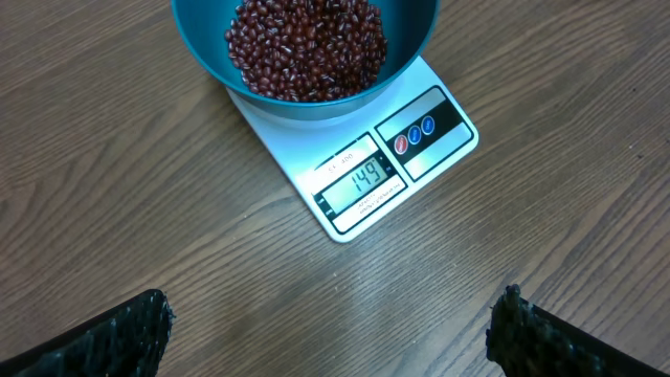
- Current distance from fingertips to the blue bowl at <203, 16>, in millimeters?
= 227
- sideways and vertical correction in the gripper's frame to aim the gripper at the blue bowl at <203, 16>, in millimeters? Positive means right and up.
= -92, 78
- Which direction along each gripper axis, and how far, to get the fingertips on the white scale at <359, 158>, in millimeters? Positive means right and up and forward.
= 18, -25, 186
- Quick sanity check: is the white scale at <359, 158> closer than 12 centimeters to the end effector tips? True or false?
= False.
